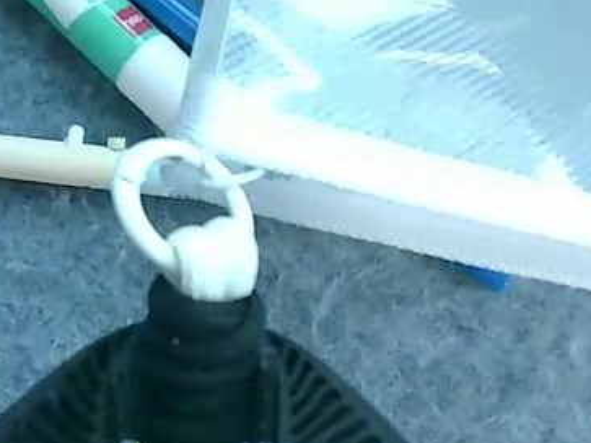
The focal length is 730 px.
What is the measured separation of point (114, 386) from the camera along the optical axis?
10.8 cm

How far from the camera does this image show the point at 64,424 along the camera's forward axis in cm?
9.7

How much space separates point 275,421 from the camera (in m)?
0.107

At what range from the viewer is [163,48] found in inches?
7.64

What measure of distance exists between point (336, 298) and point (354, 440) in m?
0.108

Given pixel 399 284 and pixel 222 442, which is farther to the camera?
pixel 399 284

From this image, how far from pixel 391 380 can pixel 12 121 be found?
0.130 meters

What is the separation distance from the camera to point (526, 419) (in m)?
0.206

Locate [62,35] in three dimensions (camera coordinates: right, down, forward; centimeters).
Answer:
(-6.8, -5.4, 20.8)

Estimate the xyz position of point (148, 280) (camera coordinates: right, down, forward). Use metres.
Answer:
(-0.041, 0.017, 0.204)

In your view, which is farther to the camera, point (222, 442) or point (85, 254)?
point (85, 254)

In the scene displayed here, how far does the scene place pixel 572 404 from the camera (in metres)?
0.207

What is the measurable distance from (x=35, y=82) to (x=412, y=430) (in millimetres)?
144

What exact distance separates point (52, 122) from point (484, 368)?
0.457 ft

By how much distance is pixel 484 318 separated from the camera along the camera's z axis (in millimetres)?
208

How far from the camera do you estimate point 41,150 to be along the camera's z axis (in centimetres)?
19.6

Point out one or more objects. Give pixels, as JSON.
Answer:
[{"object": "white ring", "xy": [173, 196]}]
